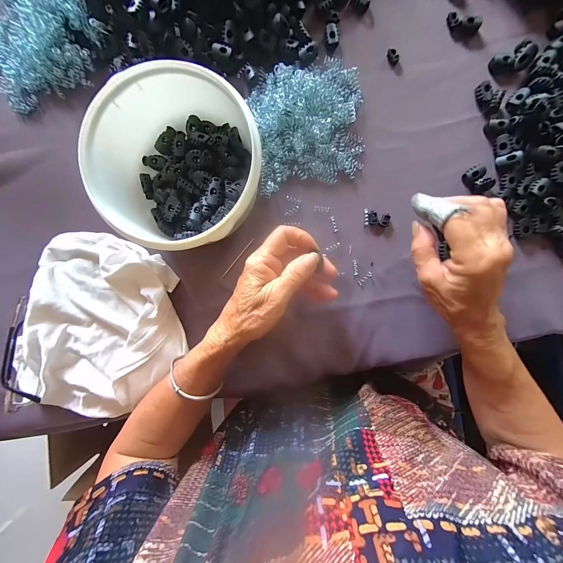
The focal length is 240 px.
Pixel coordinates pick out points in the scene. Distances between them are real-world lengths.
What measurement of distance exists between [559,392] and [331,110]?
725 mm

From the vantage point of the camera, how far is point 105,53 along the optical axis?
0.272 metres

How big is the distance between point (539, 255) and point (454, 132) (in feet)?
0.562

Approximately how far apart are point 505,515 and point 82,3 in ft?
1.964

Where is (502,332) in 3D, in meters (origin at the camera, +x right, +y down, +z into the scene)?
(0.206, 0.047, 0.225)

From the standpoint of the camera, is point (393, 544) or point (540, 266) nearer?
point (393, 544)

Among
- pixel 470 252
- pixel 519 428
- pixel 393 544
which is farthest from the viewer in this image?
pixel 519 428

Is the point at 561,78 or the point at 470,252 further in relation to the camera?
the point at 561,78

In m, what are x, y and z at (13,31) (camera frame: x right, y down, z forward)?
(-0.304, -0.284, 0.274)

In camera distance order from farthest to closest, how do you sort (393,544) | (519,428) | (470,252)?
(519,428) → (470,252) → (393,544)

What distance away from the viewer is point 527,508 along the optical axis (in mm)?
171

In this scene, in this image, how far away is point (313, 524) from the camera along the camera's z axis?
6.43 inches

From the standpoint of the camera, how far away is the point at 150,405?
250 millimetres

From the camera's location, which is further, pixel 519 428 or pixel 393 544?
pixel 519 428

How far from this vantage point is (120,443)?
255mm

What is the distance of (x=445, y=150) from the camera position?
27.6 cm

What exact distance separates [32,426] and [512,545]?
502 mm

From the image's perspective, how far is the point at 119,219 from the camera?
0.772 feet

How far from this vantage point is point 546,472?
7.80 inches

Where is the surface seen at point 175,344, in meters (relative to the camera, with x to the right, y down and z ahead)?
(-0.125, 0.075, 0.286)

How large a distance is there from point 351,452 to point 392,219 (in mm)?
242

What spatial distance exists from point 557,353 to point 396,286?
52.0 centimetres

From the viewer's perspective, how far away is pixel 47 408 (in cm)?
30.9
